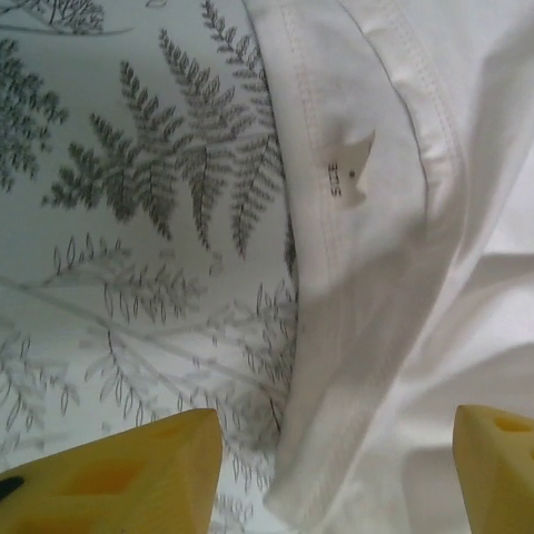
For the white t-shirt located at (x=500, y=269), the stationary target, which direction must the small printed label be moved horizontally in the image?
right

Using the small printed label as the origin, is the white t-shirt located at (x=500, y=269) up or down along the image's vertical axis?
down

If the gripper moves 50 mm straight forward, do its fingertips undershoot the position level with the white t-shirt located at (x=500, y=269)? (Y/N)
Y

